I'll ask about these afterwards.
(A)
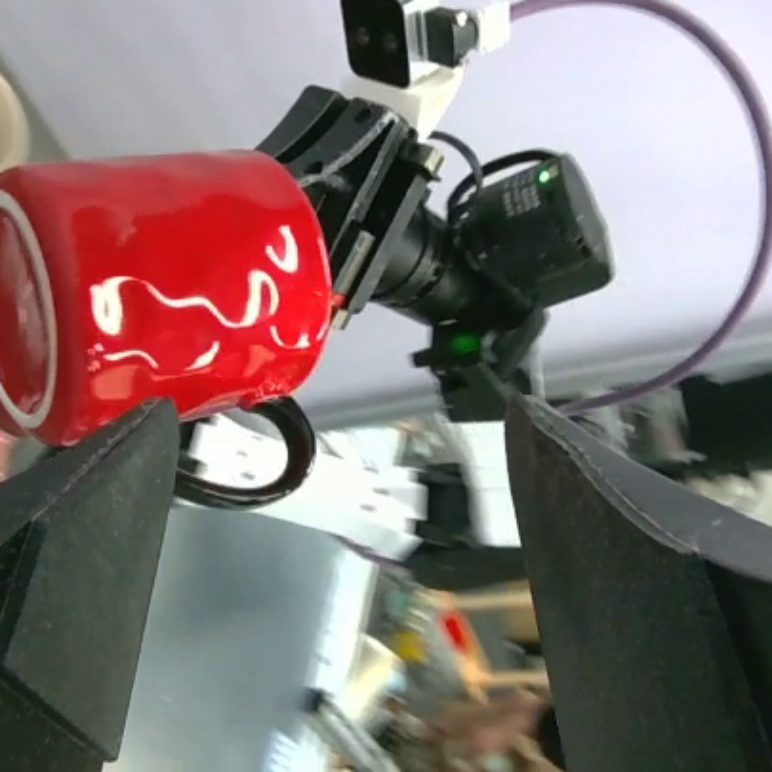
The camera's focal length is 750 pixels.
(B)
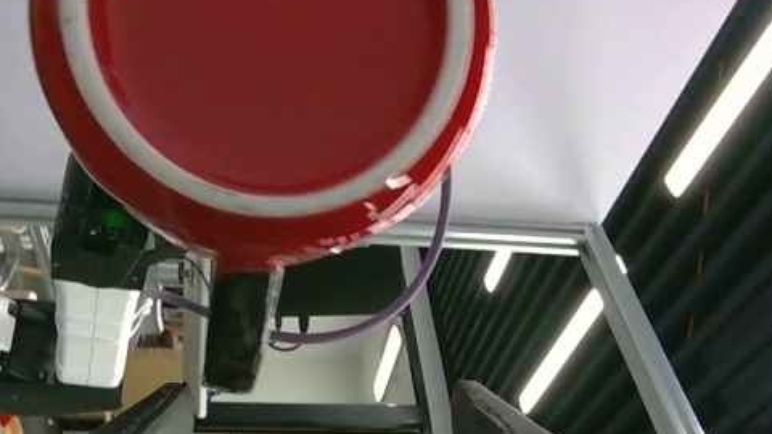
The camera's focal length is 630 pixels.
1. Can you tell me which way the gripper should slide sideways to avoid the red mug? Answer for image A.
Right
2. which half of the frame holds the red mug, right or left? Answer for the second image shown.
Left
